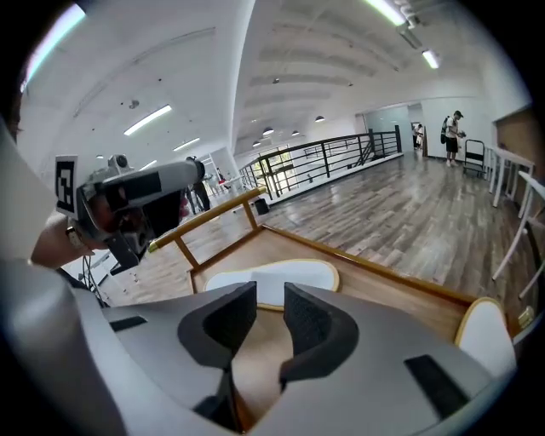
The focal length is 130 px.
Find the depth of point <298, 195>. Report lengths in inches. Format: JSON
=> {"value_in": 107.7}
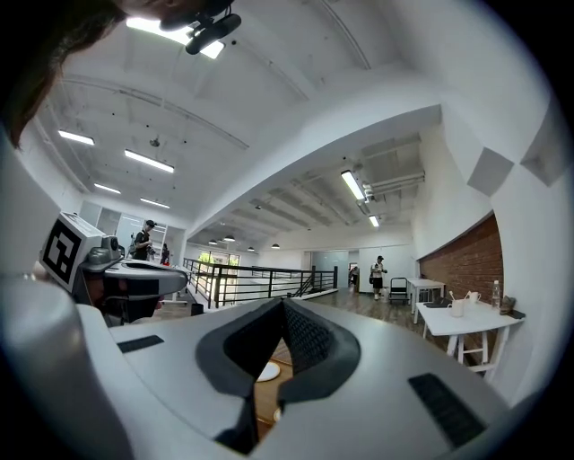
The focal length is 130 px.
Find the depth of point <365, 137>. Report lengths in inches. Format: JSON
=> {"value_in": 36.2}
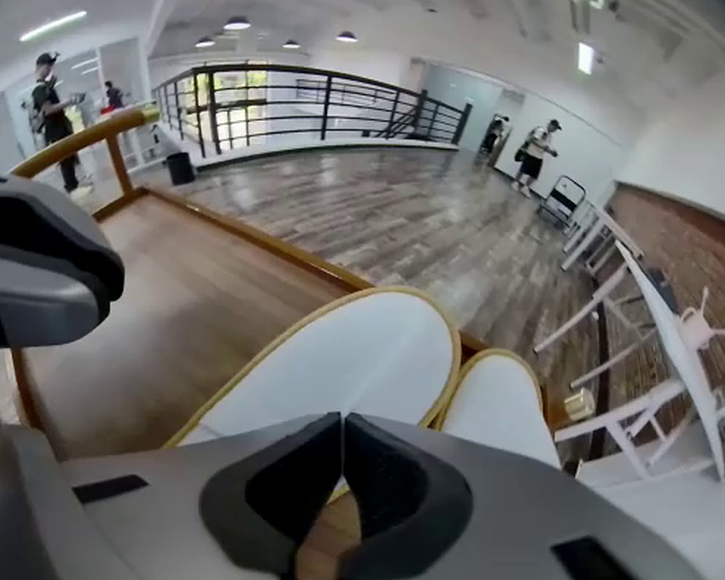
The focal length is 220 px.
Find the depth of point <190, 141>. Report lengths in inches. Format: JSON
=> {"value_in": 83.0}
